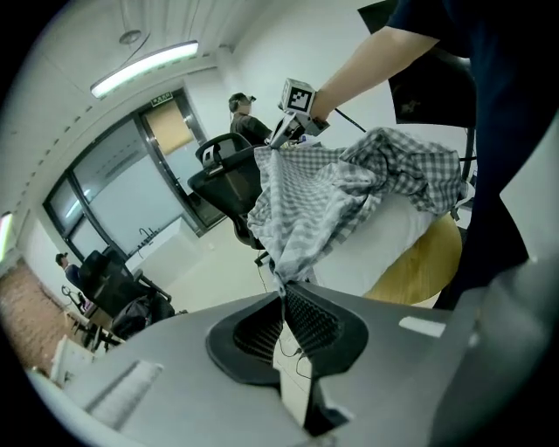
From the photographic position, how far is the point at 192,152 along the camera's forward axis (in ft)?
6.398

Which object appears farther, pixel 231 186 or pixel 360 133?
pixel 360 133

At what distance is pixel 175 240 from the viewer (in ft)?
4.976

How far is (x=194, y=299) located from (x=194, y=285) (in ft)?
0.775

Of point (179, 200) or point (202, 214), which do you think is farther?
point (202, 214)

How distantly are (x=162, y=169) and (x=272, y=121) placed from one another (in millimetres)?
1967

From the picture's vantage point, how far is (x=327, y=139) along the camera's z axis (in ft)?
4.284

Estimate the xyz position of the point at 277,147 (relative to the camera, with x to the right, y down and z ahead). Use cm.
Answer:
(-1.3, -21.7, 36.4)

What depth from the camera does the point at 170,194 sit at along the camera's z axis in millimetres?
1899

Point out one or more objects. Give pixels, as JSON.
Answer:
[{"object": "soft white pillow", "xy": [384, 245]}, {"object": "round yellow seat", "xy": [431, 262]}]

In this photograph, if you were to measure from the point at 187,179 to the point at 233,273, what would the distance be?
1.905 meters

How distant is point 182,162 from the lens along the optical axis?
6.239 ft

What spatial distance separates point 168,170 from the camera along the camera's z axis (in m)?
1.788

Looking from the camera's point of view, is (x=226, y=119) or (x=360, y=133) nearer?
(x=360, y=133)

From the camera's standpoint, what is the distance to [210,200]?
0.757 meters

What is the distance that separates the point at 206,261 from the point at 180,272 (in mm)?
491

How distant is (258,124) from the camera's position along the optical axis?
102.4cm

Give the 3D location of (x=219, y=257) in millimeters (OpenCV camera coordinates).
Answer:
(-865, 526, 1710)
